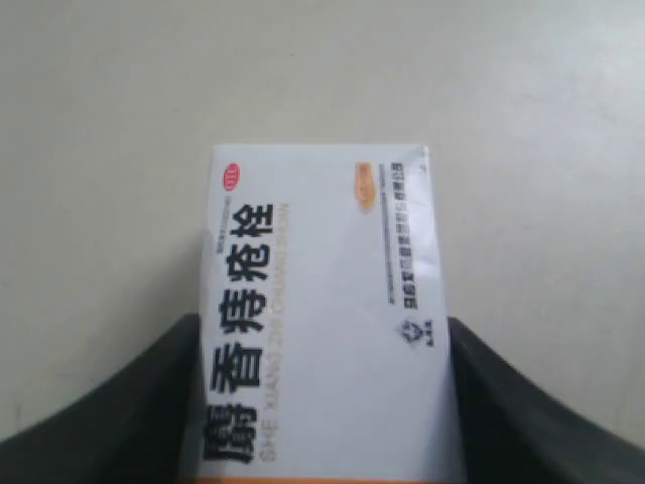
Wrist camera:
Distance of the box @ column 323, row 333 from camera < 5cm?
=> No
